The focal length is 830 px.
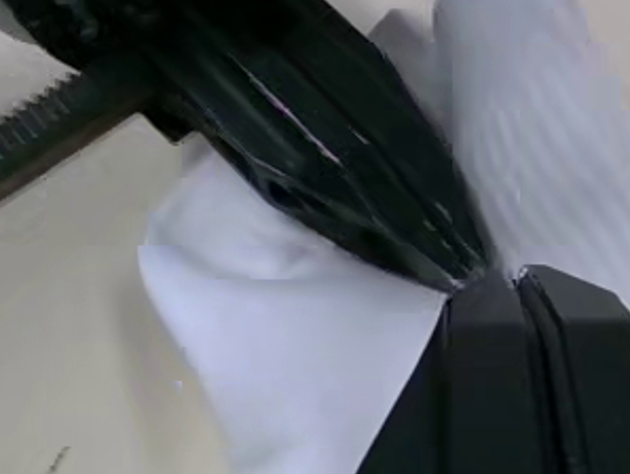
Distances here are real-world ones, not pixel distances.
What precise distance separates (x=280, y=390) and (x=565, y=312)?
62 millimetres

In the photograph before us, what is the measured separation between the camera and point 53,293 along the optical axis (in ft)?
0.703

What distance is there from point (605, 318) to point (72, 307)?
157 millimetres

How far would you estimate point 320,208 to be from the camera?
0.447ft

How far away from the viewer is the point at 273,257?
14.8cm

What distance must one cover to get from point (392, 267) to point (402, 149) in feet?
0.064

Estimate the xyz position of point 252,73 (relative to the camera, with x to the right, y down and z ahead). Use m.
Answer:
(-0.010, -0.028, 0.143)

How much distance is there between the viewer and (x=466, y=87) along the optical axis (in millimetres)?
144

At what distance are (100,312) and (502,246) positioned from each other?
109 millimetres

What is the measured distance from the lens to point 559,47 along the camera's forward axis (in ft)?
0.448

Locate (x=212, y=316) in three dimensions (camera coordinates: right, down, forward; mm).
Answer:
(-17, 13, 143)

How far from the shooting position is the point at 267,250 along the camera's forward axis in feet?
0.490

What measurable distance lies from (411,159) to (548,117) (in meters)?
0.023

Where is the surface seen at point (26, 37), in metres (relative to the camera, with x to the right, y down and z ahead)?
(-0.056, -0.039, 0.170)

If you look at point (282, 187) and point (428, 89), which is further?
point (428, 89)

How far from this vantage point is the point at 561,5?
14.1 cm

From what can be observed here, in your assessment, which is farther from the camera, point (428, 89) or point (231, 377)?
point (428, 89)

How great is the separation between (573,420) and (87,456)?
0.133 meters

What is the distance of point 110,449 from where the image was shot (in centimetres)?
17.4

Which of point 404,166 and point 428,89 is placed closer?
point 404,166

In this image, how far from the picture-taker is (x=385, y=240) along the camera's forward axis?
0.131m
